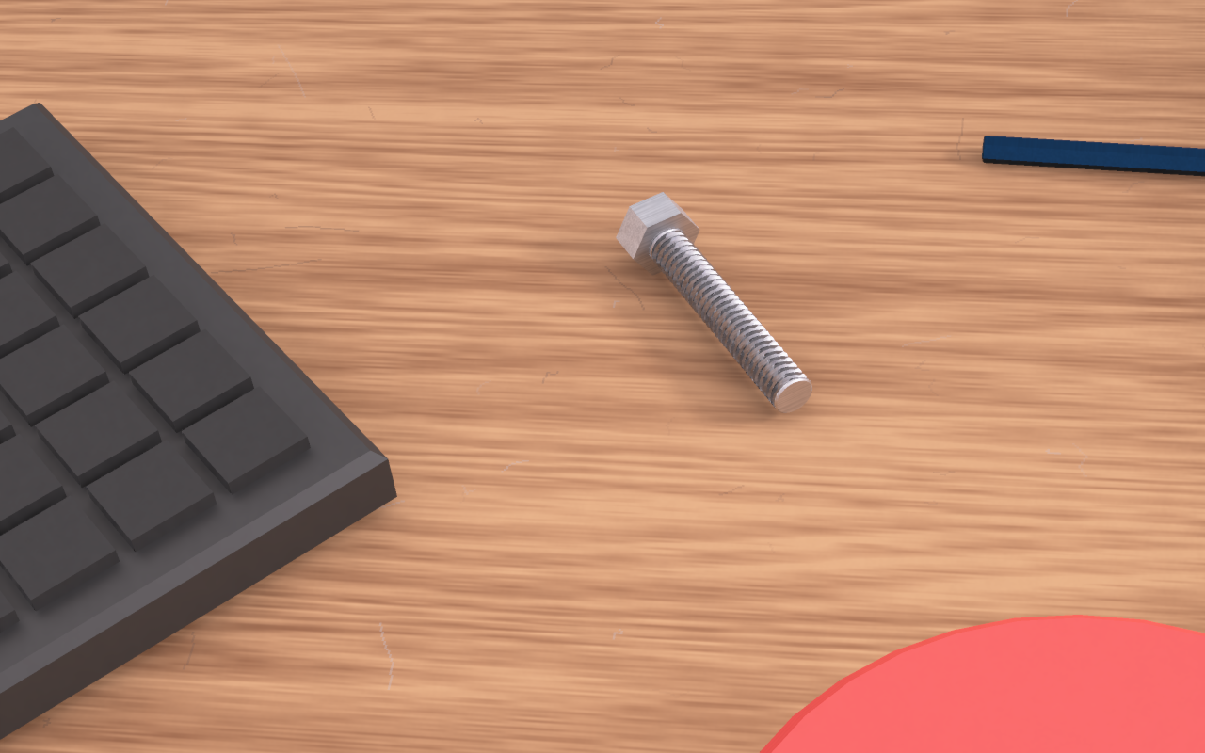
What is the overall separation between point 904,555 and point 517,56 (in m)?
0.156

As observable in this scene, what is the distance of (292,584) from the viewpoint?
422 mm

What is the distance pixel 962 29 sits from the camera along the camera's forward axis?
0.507m

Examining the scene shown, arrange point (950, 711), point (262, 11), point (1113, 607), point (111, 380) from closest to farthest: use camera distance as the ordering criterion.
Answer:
point (950, 711), point (1113, 607), point (111, 380), point (262, 11)

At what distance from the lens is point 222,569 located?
1.355 ft

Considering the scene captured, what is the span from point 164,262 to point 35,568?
7.6cm

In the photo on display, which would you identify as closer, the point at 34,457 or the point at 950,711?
the point at 950,711

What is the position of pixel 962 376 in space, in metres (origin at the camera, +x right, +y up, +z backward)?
(0.064, 0.000, -0.440)

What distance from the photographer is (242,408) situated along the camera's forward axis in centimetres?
42.8

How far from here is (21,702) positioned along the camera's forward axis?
0.401 metres

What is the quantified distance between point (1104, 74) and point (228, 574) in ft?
0.670

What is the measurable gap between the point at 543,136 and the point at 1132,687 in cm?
25.4

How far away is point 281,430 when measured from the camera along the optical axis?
0.424 m

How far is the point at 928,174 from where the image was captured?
477 millimetres

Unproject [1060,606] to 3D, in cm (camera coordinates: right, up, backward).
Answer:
(7.5, -3.8, -40.2)

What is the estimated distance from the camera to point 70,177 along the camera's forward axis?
18.91 inches

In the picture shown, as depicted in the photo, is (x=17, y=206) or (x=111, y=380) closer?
(x=111, y=380)
